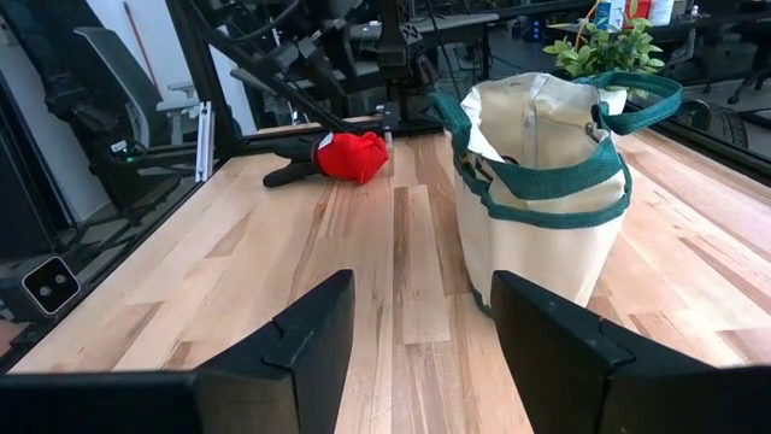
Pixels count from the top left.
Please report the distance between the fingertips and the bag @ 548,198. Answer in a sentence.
I'd put it at 14.2 cm.
